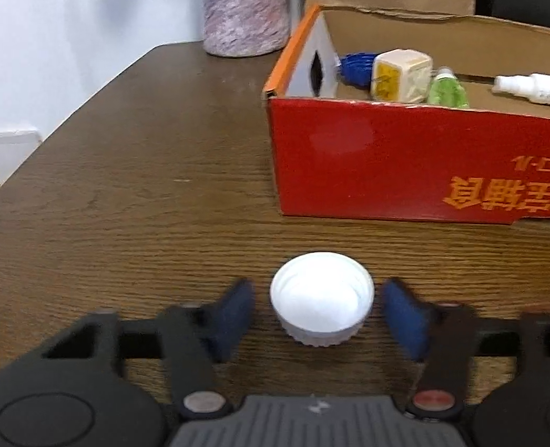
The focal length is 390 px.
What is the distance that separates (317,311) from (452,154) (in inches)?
3.70

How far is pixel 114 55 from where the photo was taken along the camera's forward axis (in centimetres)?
56.5

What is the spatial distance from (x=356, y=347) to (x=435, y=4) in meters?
0.399

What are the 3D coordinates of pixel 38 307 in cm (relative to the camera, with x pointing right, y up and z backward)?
(-12.5, -4.6, -17.7)

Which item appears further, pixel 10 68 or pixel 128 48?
pixel 10 68

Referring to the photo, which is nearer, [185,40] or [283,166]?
[283,166]

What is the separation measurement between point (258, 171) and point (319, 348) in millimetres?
131

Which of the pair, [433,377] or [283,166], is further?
[283,166]

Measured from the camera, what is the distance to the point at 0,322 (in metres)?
0.169

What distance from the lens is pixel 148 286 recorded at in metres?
0.185

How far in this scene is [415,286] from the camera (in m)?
0.171

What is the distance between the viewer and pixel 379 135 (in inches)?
6.54

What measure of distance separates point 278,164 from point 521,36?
305mm

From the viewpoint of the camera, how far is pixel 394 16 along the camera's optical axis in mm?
322

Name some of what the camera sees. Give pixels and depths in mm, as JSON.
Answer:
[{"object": "cream cube", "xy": [399, 75], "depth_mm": 274}, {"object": "box", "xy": [402, 166], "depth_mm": 176}, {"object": "white spray bottle", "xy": [541, 88], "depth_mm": 284}, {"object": "white bottle cap", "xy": [322, 305], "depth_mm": 147}]

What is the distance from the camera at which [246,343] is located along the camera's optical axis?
15.7 centimetres

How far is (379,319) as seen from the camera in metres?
0.158

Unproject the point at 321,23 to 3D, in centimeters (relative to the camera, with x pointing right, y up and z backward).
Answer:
(3.8, 17.7, -31.5)
